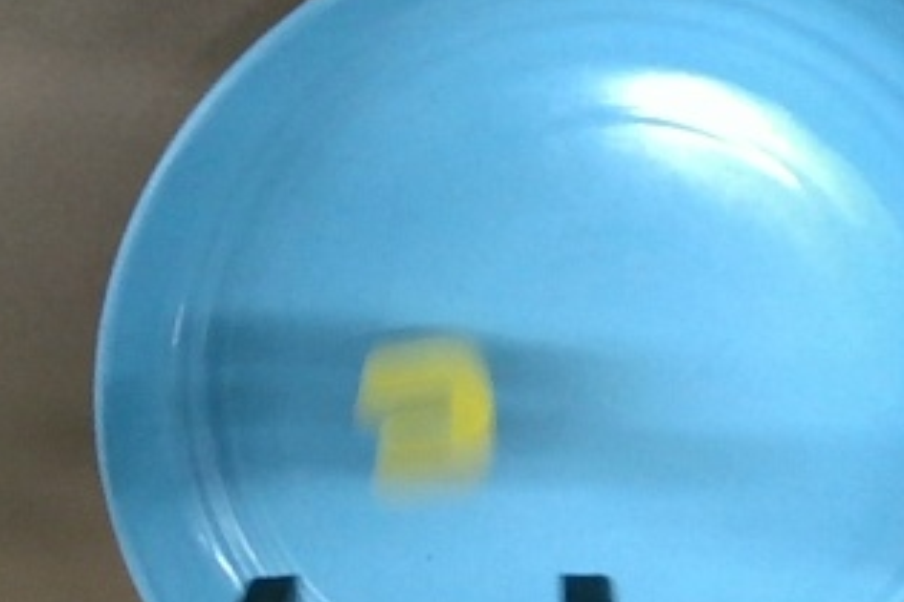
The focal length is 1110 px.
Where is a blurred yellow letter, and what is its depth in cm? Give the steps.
Location: (431, 414)
Opposite edges: (360, 420), (497, 405)
Size in the image = √((497 - 360)² + (420 - 405)²) = 138 px
Actual size ≈ 2.9 cm
Depth = focal length · actual size / size in the image = 1110 · 2.9 / 138 = 23.3 cm
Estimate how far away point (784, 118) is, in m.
0.214
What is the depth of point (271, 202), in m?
0.213
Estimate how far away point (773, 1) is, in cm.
20.3
